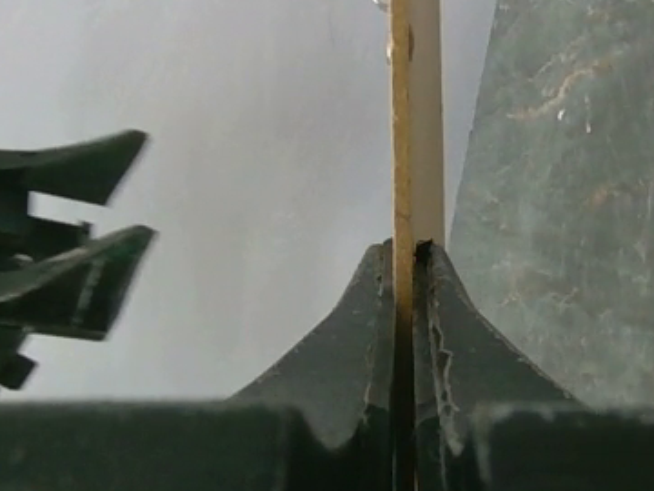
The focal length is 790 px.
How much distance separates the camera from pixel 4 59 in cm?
77.8

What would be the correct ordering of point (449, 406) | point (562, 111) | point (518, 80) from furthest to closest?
point (518, 80)
point (562, 111)
point (449, 406)

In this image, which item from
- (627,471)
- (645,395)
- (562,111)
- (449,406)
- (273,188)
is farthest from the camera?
(273,188)

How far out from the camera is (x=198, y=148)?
32.96 inches

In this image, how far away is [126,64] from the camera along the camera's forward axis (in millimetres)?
798

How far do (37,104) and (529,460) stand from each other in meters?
0.830

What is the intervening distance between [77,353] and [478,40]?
54.4cm

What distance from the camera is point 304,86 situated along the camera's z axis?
0.836 metres

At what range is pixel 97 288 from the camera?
0.504 metres

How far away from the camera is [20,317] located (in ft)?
1.644

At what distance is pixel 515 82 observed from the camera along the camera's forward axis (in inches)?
27.68

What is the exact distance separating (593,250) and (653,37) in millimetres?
155

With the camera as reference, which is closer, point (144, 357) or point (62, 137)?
point (62, 137)

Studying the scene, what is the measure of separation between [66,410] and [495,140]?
727 millimetres

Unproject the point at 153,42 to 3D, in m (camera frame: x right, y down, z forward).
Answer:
(-0.172, -0.204, 0.796)

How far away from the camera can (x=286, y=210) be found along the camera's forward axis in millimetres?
875

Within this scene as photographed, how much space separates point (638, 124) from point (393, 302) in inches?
17.69

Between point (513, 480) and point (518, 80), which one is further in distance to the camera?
point (518, 80)

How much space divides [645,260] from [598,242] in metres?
0.058

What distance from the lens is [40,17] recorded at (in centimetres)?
77.1

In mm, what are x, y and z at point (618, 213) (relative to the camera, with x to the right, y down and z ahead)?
(200, -21, 519)

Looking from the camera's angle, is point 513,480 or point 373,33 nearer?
point 513,480

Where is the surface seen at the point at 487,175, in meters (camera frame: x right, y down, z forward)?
(0.157, -0.068, 0.745)
